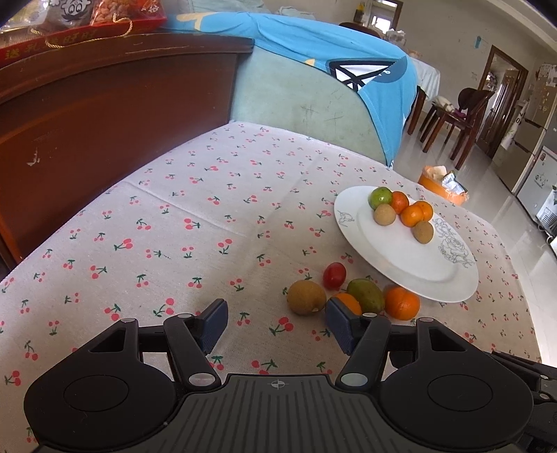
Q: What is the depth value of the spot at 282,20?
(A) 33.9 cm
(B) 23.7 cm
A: (A)
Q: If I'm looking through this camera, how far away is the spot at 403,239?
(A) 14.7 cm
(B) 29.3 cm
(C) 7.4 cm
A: (B)
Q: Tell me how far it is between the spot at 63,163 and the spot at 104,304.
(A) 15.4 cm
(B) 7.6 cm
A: (A)
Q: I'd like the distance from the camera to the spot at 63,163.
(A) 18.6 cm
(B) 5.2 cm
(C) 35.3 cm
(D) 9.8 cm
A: (A)
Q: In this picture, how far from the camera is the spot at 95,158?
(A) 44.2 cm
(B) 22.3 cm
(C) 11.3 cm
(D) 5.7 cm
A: (B)
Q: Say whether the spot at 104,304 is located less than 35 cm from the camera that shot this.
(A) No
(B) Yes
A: (B)
